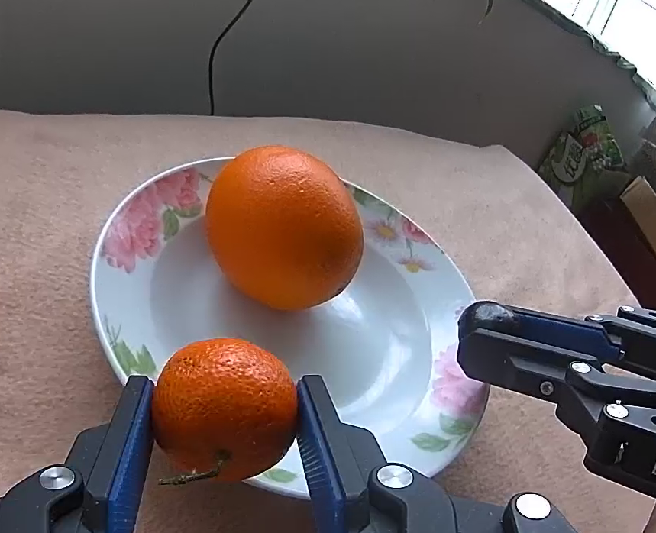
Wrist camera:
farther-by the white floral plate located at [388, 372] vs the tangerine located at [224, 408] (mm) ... 114
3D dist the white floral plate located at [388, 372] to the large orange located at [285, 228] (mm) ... 84
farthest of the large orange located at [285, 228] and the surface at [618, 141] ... surface at [618, 141]
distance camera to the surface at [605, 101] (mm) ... 799
